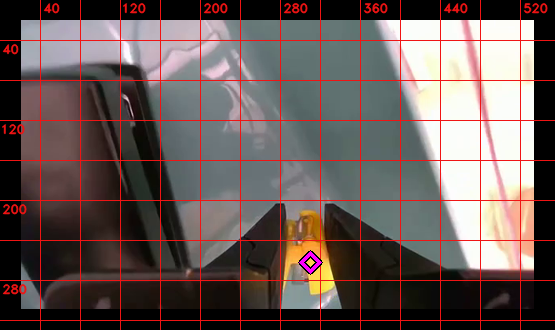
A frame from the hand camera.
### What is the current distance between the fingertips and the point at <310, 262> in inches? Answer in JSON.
{"answer_in": 0.8}

